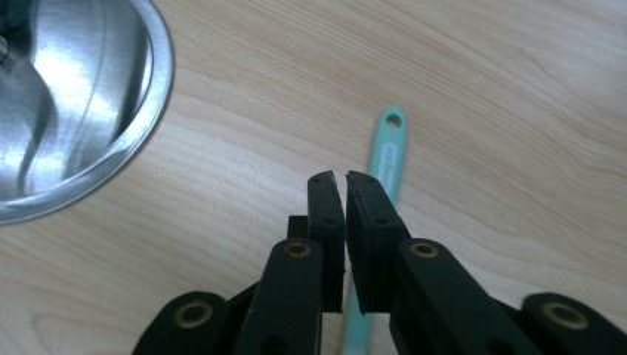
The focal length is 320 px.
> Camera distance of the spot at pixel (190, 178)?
14.9 cm
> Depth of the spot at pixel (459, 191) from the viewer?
14.9 cm
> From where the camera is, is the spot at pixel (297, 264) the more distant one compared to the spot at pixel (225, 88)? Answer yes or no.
no
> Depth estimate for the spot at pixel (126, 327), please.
13.1 cm
